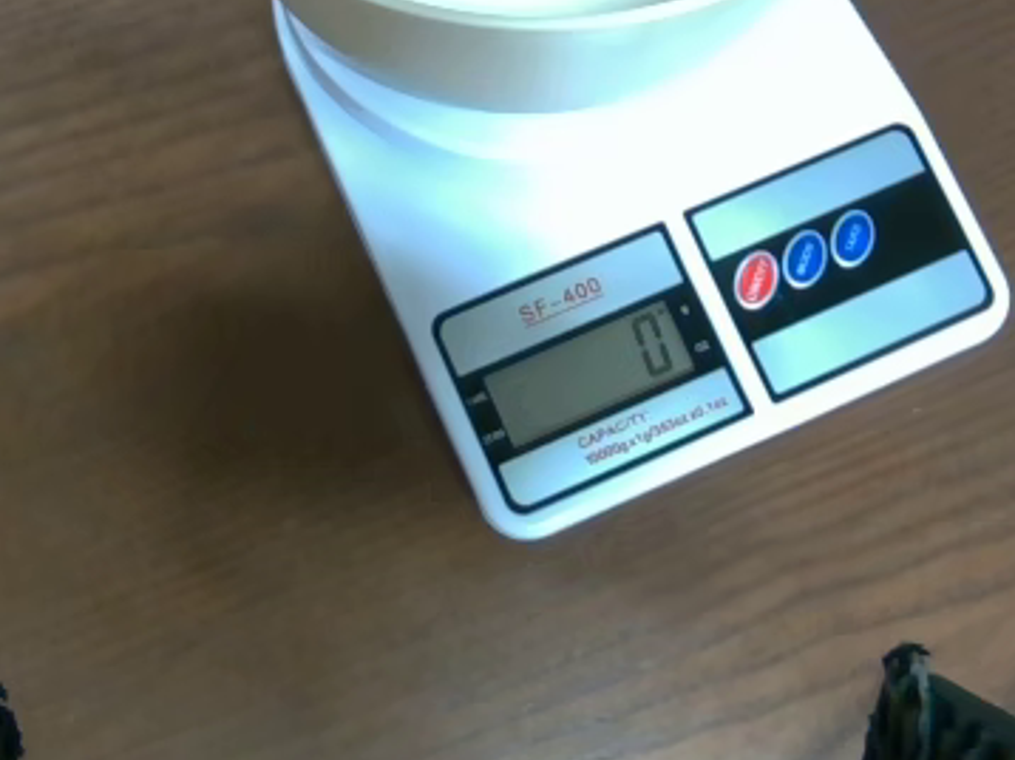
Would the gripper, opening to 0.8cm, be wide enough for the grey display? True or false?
false

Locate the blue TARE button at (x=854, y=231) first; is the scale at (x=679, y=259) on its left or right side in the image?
left

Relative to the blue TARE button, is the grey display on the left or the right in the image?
left

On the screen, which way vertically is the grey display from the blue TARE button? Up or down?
down

